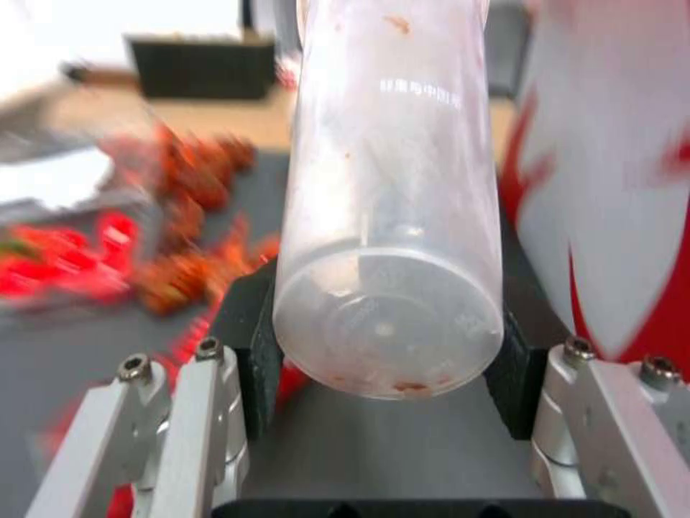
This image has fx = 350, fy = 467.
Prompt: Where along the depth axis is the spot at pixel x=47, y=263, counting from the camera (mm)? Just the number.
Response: 252

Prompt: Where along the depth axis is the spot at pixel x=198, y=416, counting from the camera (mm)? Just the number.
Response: 68

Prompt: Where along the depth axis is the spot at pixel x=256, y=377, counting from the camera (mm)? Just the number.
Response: 92

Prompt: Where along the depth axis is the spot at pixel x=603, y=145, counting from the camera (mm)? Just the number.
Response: 177

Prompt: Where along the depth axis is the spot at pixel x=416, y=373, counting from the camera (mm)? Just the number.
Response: 104

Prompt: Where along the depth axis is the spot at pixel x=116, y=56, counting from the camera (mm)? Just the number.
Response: 670

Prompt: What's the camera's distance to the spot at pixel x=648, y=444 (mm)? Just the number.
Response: 62

